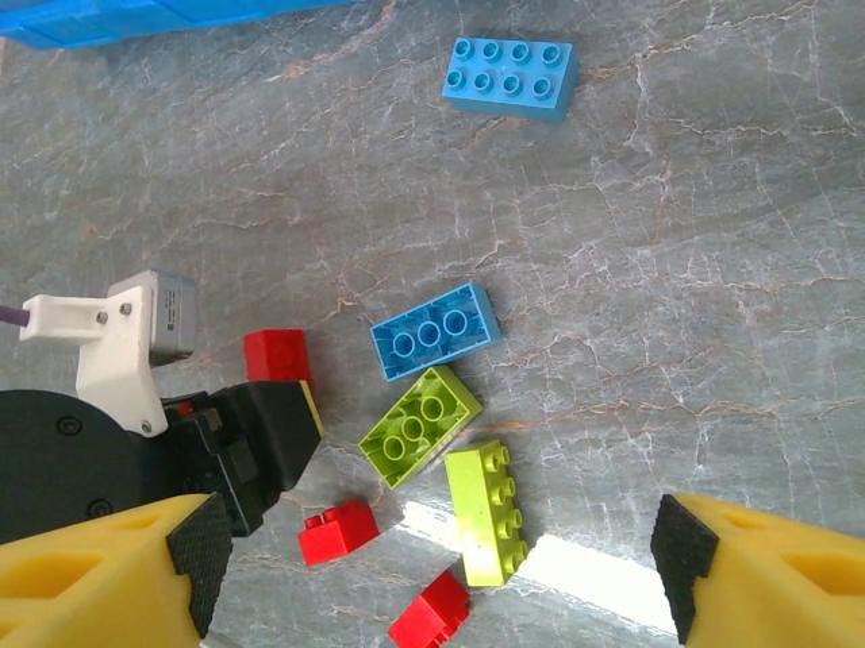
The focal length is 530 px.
Query: Determine which of the blue lego near (496, 77) and the green lego near (437, 408) is farther from the gripper's fingertips and name it.
Result: blue lego
Query: If the blue lego near (496, 77) were picked up and set down at the red lego near (343, 527), which way would it have moved across the image: left or right?
Result: left
Query: If someone slid the red lego near (343, 527) over to the blue lego near (496, 77), would it travel up or down in the frame?
Result: up
